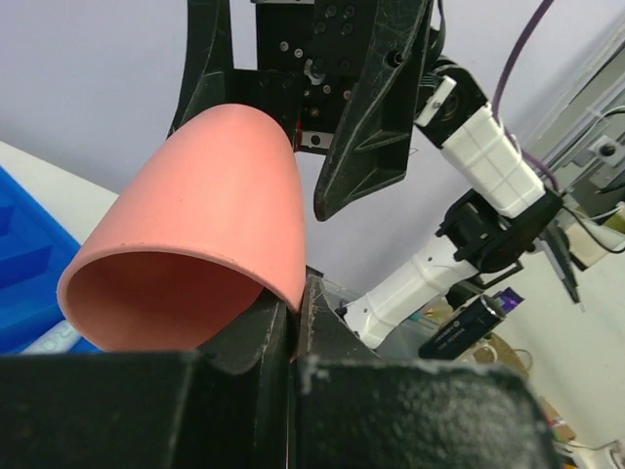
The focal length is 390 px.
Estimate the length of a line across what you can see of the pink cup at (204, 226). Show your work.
Real size ≈ 9.0 cm
Opposite edges: (60, 277), (301, 193)
Size in the image = √((301 − 60)² + (277 − 193)²) = 255 px
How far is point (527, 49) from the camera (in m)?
0.665
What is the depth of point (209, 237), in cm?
10.5
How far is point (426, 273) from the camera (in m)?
0.531
